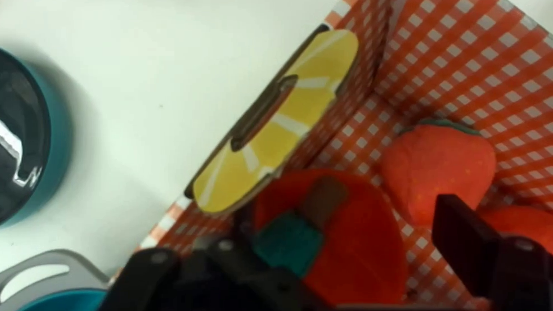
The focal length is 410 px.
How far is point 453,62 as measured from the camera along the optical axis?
185 mm

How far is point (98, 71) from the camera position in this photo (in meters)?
0.262

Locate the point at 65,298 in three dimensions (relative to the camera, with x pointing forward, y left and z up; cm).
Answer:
(19.8, 10.3, -7.0)

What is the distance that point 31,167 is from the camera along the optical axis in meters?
0.230

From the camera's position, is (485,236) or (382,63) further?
(382,63)

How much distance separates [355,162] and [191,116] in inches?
4.13

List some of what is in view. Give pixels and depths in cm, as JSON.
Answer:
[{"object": "red-checked basket", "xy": [500, 52], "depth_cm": 16.6}, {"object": "red plush toy", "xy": [354, 237], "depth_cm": 17.7}]

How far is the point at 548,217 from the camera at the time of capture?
20.3 cm

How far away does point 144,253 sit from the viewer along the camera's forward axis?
0.112 metres

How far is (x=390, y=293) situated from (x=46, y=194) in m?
0.204

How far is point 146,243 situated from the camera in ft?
0.502

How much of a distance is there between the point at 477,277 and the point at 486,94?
9.0 cm

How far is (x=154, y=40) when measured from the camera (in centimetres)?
26.2

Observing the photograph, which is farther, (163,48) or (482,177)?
(163,48)

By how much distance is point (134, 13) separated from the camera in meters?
0.264

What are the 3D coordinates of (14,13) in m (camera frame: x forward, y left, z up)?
(0.266, 0.171, 0.093)

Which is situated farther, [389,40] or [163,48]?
[163,48]

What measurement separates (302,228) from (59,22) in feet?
0.696
